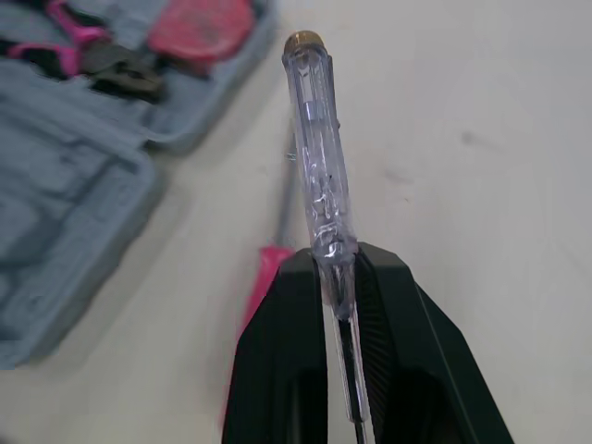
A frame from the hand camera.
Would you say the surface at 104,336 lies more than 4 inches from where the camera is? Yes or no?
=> Yes.
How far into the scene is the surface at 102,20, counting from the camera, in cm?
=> 23.4 centimeters.
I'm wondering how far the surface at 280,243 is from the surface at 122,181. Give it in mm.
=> 94 millimeters.
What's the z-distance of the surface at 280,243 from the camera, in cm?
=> 19.8 centimeters.
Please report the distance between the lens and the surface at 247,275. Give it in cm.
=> 19.2 centimeters.
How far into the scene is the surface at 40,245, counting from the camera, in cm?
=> 18.7 centimeters.
